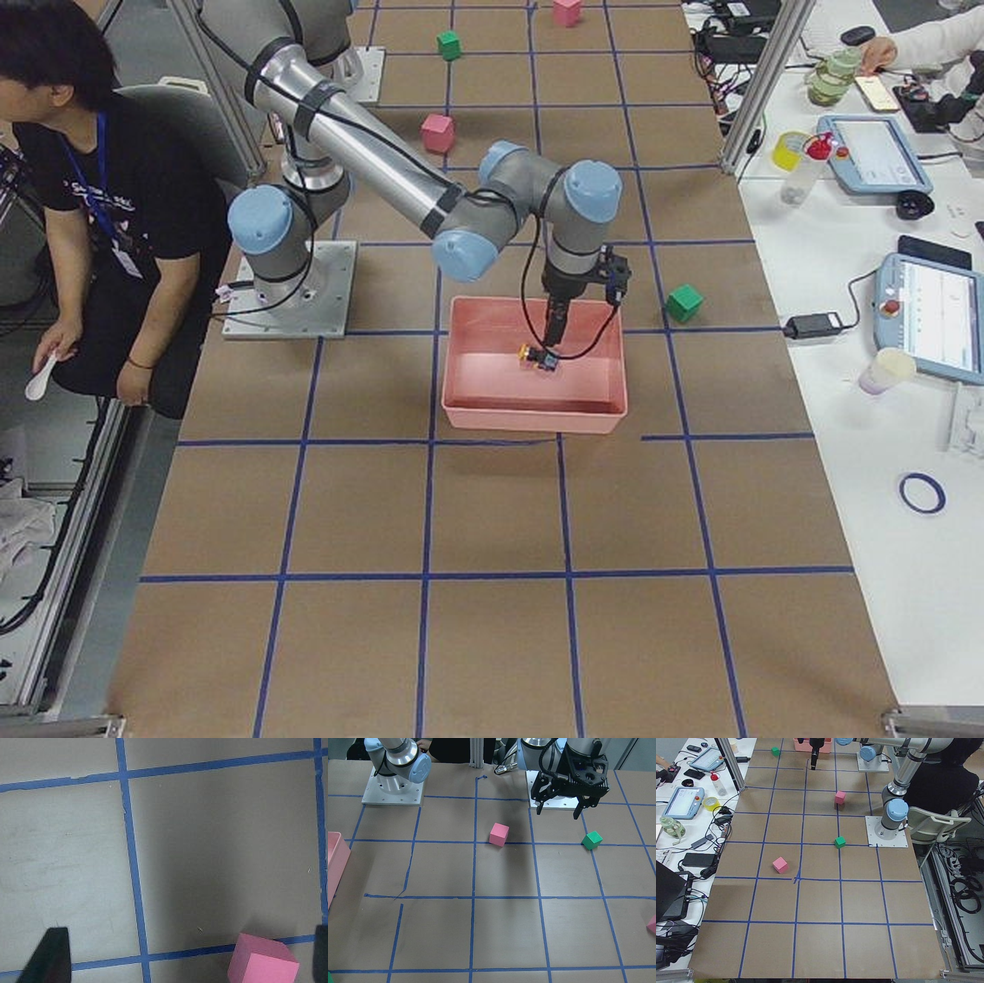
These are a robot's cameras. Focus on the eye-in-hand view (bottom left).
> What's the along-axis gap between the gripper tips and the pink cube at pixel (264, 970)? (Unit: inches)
Projected onto the approach axis, the distance from the fingertips to the pink cube at pixel (264, 970) comes to 11.3 inches.
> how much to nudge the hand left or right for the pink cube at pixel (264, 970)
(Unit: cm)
The side-to-side move that centers the gripper on the pink cube at pixel (264, 970) is 10.1 centimeters right.
